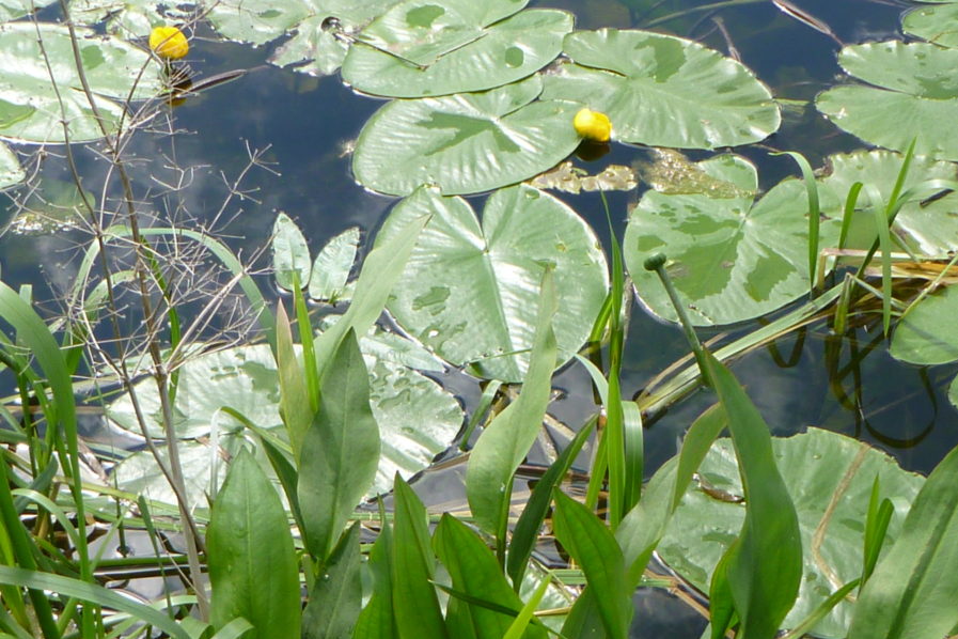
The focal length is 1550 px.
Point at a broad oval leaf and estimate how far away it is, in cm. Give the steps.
Location: (258, 400)
Edge pixels: (110, 419), (461, 409)
Size in pixels = sqrt((461 - 110)^2 + (419 - 409)^2) = 351 px
Real size: about 27.1 cm
Depth = focal length * real size / size in pixels = 1550 * 27.1 / 351 = 119.7 cm
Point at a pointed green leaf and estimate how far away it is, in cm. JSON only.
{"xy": [921, 577], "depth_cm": 82.5}
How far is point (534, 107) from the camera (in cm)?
148.8
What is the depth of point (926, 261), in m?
1.33
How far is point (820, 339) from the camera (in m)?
1.29
